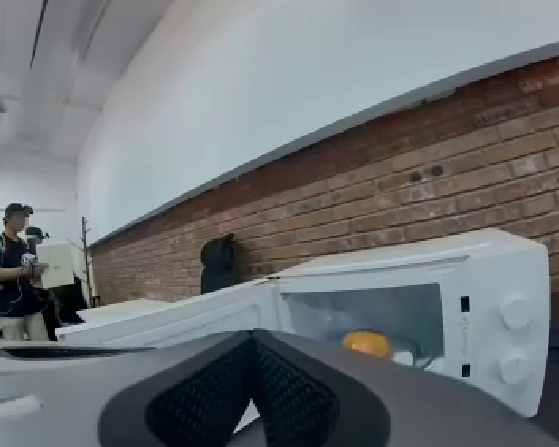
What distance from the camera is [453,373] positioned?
28.8 cm

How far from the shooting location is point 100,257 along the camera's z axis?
2.935 meters

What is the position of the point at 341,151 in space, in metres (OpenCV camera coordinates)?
(0.241, -0.276, 0.892)

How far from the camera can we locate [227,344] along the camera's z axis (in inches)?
3.88

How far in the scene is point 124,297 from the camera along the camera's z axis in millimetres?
2352

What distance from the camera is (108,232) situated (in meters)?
2.156

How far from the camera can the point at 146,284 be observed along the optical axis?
1.936 m

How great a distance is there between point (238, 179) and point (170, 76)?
93.5 centimetres

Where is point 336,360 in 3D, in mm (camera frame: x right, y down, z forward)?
(22, 50, 81)

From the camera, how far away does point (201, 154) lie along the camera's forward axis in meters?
1.172

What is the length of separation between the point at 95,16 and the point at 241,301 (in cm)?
259.2

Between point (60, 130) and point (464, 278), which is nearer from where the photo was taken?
point (464, 278)

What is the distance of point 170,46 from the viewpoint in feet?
4.542

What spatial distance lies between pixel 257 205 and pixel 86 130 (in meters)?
3.420

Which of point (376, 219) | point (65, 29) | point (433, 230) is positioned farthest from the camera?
point (65, 29)

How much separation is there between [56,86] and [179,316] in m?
3.293

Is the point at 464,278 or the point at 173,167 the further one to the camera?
the point at 173,167

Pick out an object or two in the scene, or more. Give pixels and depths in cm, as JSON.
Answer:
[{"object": "food", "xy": [363, 341], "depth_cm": 41.1}]
